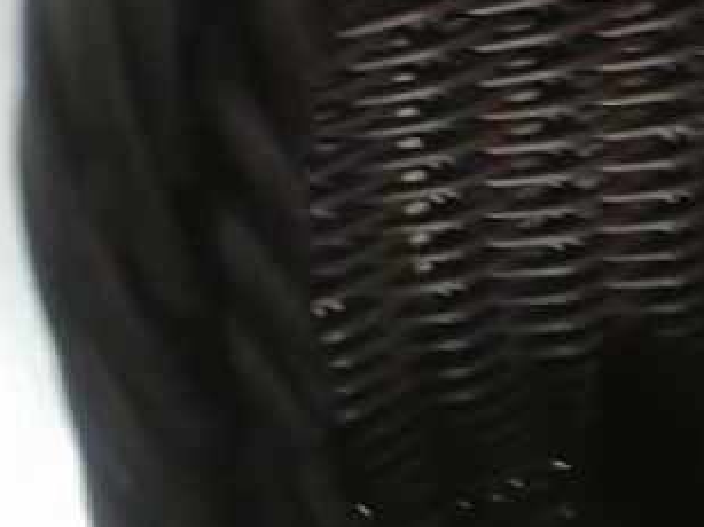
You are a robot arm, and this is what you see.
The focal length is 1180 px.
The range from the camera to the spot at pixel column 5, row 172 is 17.7 cm.
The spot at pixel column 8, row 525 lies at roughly 20.1 cm from the camera.
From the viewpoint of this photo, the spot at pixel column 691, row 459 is 11.0 cm away.
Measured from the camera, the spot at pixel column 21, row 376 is 19.2 cm away.
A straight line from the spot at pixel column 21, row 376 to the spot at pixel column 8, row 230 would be 2.6 cm long.
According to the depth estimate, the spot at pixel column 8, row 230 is 18.1 cm from the camera.
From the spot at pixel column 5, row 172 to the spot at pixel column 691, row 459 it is 11.1 cm.
